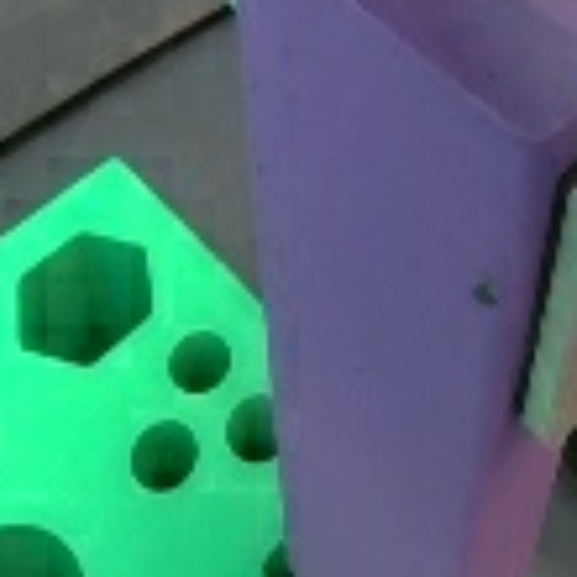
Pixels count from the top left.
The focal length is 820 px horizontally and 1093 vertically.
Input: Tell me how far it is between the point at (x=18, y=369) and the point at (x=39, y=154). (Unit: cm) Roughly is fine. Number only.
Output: 16
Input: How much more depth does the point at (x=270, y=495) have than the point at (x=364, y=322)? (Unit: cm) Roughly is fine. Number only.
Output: 11
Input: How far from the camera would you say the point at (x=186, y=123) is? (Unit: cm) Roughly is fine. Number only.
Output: 45
